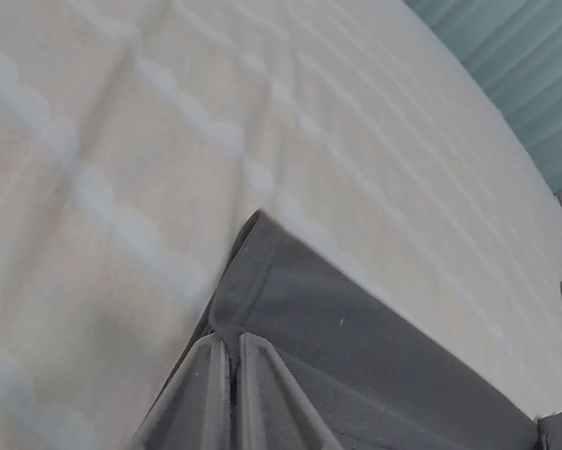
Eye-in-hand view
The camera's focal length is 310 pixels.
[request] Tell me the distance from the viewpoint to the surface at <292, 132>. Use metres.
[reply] 0.212 m.
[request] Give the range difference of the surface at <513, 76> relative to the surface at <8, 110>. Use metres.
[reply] 1.070 m, approximately.
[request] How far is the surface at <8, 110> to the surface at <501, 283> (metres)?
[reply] 0.466 m
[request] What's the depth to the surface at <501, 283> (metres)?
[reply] It's 0.336 m away.
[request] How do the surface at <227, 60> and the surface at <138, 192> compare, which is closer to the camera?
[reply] The closer one is the surface at <138, 192>.
